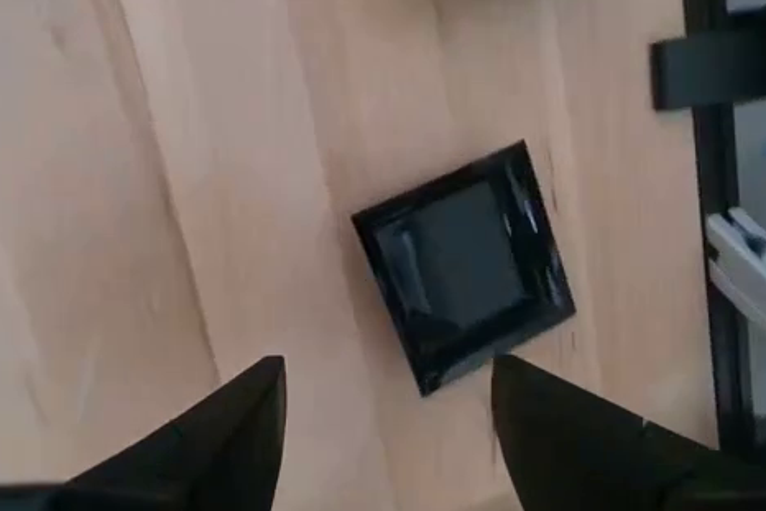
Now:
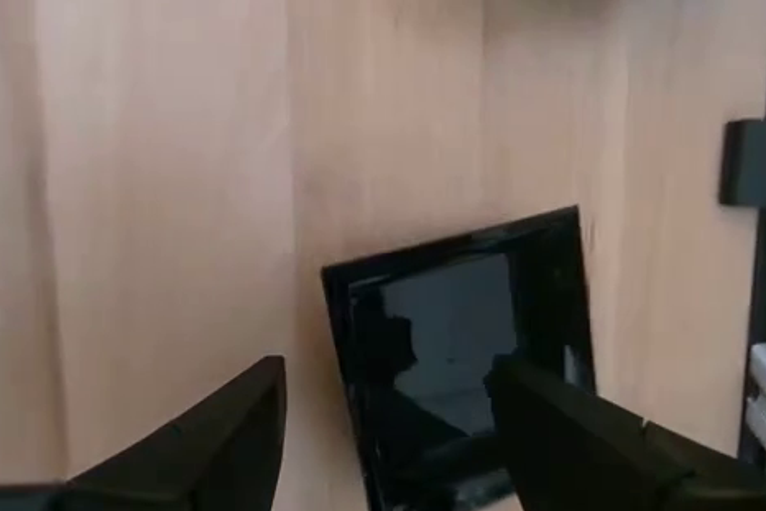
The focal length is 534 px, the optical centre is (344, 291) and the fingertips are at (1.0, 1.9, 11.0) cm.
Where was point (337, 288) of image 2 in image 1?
[365, 228]
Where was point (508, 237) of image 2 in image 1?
[480, 171]
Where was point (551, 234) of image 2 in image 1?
[510, 164]
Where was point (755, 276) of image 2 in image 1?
[698, 163]
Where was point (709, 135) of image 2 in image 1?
[636, 55]
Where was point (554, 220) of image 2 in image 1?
[510, 154]
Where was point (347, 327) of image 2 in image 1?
[380, 255]
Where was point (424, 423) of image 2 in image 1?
[445, 327]
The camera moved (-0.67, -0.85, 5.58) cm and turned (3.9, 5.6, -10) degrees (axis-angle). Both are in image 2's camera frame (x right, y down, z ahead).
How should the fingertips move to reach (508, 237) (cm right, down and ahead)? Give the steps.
Match in image 1: (480, 171)
Lens distortion: small
Corrected for the turn = (480, 171) rotated by (-3.9, -5.6, 10) degrees = (440, 231)
Disparity in x = 440 − 508 = -68 px
Pixels from centre = 440 − 344 = 96 px
Depth = (focal length × move right − pixels from centre × move ahead) ÷ disparity = (534 × (-0.67) − 96 × 5.58) ÷ (-68) = (-357.78 − 535.68) ÷ (-68) = -893.46 ÷ (-68) = 13.1 cm
Right of the camera = (x − centre x) × depth ÷ focal length = (508 − 344) × 13.1 ÷ 534 = 4.0 cm
Down from the camera = (y − centre y) × depth ÷ focal length = (237 − 291) × 13.1 ÷ 534 = -1.3 cm
Offset = (right, down, depth) − fingertips = (4.0, -1.3, 13.1) − (1.0, 1.9, 11.0) = (3.0, -3.2, 2.1) cm
Between the fingers? no
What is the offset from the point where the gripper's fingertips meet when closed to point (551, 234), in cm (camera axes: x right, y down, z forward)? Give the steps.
Match in image 1: (510, 164)
Lens distortion: small
Corrected for the turn = (510, 164) rotated by (-3.9, -5.6, 10) degrees = (468, 229)
Disparity in x = 468 − 551 = -83 px
Pixels from centre = 468 − 344 = 124 px
Depth = (focal length × move right − pixels from centre × move ahead) ÷ disparity = (534 × (-0.67) − 124 × 5.58) ÷ (-83) = (-357.78 − 691.92) ÷ (-83) = -1049.7 ÷ (-83) = 12.6 cm
Right of the camera = (x − centre x) × depth ÷ focal length = (551 − 344) × 12.6 ÷ 534 = 4.9 cm
Down from the camera = (y − centre y) × depth ÷ focal length = (234 − 291) × 12.6 ÷ 534 = -1.3 cm
Offset = (right, down, depth) − fingertips = (4.9, -1.3, 12.6) − (1.0, 1.9, 11.0) = (3.9, -3.2, 1.6) cm
Between the fingers? no
